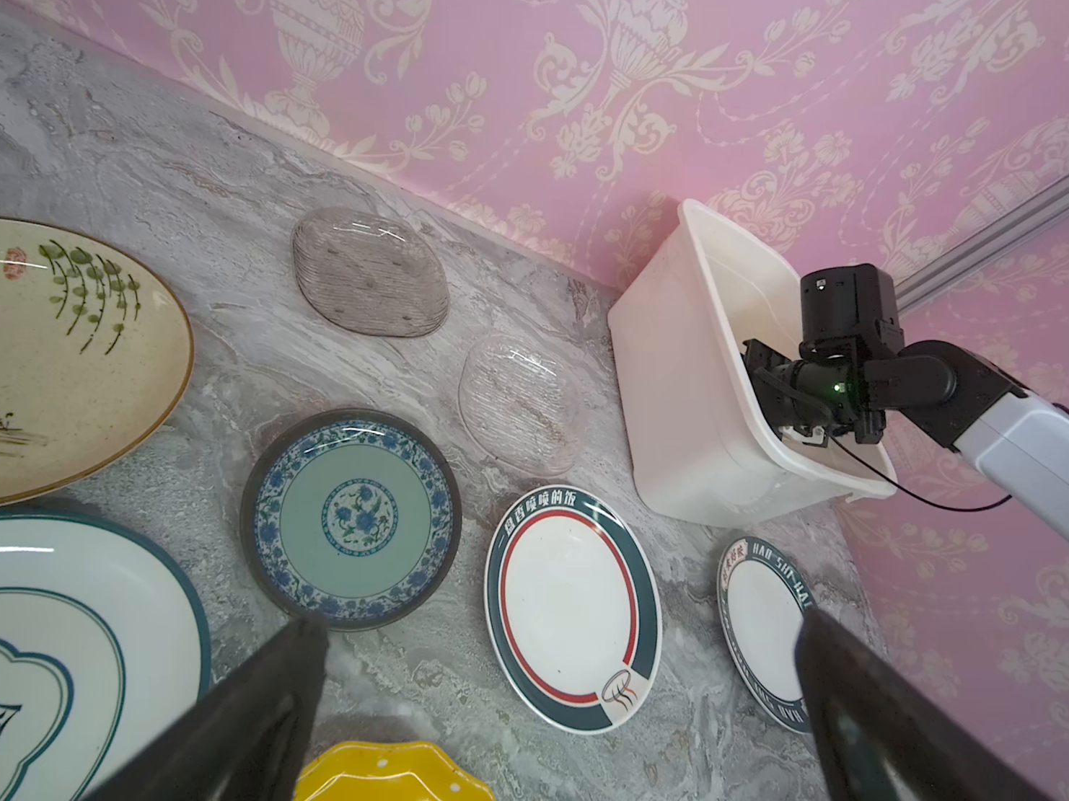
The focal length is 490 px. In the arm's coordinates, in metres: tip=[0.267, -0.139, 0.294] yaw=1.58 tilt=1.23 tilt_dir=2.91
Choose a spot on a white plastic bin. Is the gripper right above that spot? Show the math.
White plastic bin: pixel (713, 294)
Spot straight below the gripper: (268, 744)
Offset right in the image ≈ 0.264 m
Offset up in the image ≈ 0.340 m
Image right, in the arm's axes = (cos(yaw), sin(yaw)) = (cos(1.58), sin(1.58)) = (-0.009, 1.000)
Image up, in the arm's axes = (-sin(yaw), cos(yaw)) = (-1.000, -0.009)
Move = offset right · image right + offset up · image up = 0.264 · (-0.009, 1.000) + 0.340 · (-1.000, -0.009) = (-0.342, 0.261) m
Target = tip + move = (0.267, -0.139) + (-0.342, 0.261) = (-0.075, 0.122) m
Length of the move = √((-0.342)² + 0.261²) = 0.430 m
Lined up (within 0.02 m)? 0.430 ≥ 0.02, so no
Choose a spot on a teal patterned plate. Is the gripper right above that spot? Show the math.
Teal patterned plate: pixel (352, 496)
Spot straight below the gripper: (268, 744)
Offset right in the image ≈ 0.009 m
Offset up in the image ≈ 0.140 m
Image right, in the arm's axes = (cos(yaw), sin(yaw)) = (cos(1.58), sin(1.58)) = (-0.009, 1.000)
Image up, in the arm's axes = (-sin(yaw), cos(yaw)) = (-1.000, -0.009)
Move = offset right · image right + offset up · image up = 0.009 · (-0.009, 1.000) + 0.140 · (-1.000, -0.009) = (-0.140, 0.008) m
Target = tip + move = (0.267, -0.139) + (-0.140, 0.008) = (0.127, -0.131) m
Length of the move = √((-0.140)² + 0.008²) = 0.140 m
Lined up (within 0.02 m)? 0.140 ≥ 0.02, so no
